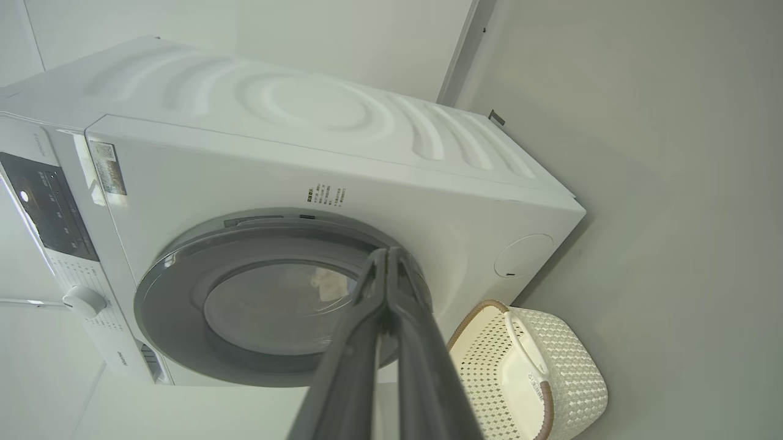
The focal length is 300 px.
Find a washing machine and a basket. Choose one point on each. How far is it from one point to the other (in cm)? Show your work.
Washing machine: at (216, 175), depth ≈ 35.5 cm
Basket: at (539, 387), depth ≈ 40.8 cm
Offset across the image ≈ 49.8 cm
Depth offset = 40.8 − 35.5 = 5.3 cm
Total distance = √(offset across the image² + depth offset²) = √(49.8² + 5.3²) = 50.1 cm
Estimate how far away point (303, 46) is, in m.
0.819
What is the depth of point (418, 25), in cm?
83.9
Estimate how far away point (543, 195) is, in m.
0.508
